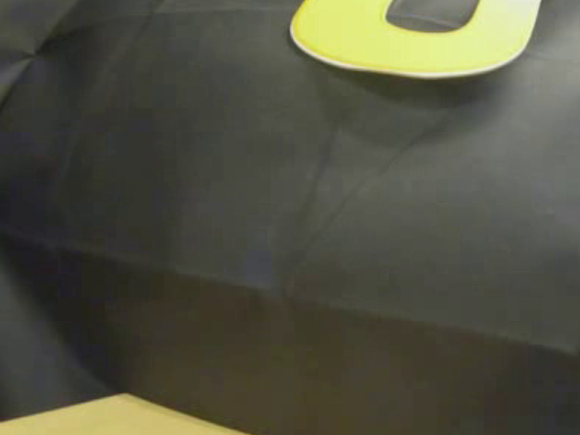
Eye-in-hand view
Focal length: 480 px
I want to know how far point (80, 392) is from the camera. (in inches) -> 21.9 in
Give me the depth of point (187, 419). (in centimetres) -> 50.6 cm
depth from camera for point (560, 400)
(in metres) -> 0.392 m
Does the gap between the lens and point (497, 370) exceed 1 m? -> no
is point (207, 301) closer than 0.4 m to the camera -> no
